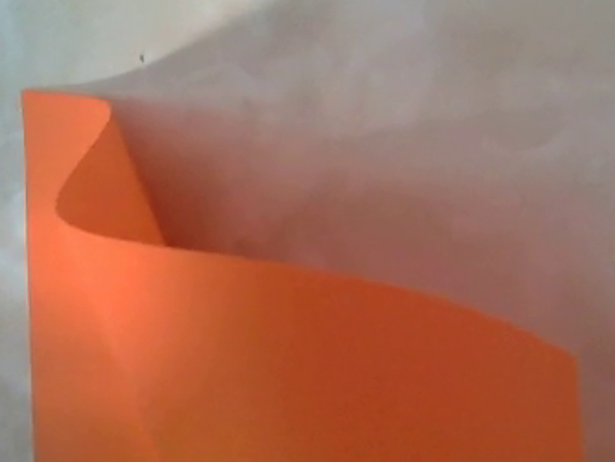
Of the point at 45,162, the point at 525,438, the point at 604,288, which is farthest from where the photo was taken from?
the point at 45,162

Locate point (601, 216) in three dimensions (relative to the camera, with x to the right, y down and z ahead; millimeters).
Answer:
(40, -2, 96)

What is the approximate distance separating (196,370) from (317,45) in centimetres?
6.8

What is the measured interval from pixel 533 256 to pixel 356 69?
0.140ft

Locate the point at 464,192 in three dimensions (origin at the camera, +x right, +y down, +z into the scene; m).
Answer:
(0.024, -0.006, 0.109)

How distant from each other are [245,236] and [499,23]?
6.1cm

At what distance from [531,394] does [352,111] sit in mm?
63

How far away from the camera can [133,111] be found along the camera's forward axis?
15.7 centimetres

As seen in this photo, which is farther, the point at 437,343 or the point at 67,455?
the point at 67,455

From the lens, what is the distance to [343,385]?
0.239 ft

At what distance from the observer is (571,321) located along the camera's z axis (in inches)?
3.89

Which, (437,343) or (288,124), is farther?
(288,124)

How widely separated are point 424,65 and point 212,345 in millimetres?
59

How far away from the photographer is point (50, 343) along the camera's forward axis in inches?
6.85

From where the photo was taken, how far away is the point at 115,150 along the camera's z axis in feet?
0.498

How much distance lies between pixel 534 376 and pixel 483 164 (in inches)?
1.67

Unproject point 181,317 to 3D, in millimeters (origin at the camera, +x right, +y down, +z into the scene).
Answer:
(-13, 9, 77)

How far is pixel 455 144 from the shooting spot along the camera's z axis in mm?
109

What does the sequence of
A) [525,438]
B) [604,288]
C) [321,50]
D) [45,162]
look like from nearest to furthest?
[525,438], [604,288], [321,50], [45,162]

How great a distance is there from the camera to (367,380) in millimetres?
73

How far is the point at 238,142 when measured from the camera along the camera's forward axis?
139mm

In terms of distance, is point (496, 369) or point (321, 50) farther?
point (321, 50)

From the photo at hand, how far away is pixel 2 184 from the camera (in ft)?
0.628
